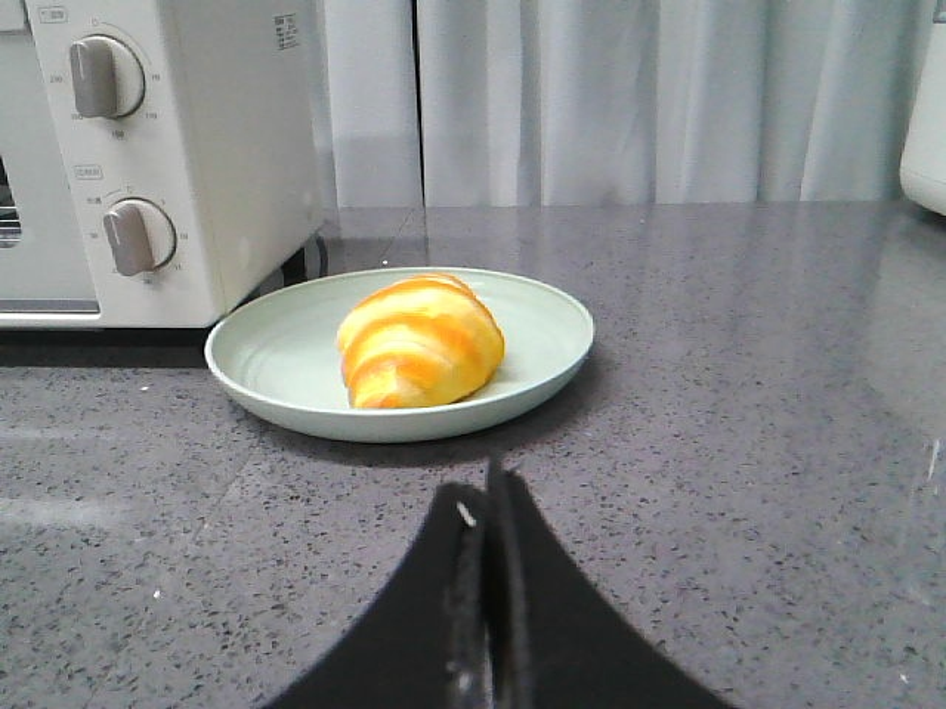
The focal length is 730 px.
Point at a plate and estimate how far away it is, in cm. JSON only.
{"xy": [271, 353], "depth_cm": 39.7}
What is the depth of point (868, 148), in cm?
71.0
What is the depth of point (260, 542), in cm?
26.2
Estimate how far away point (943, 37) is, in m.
0.589
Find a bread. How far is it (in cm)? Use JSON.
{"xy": [422, 343], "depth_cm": 32.9}
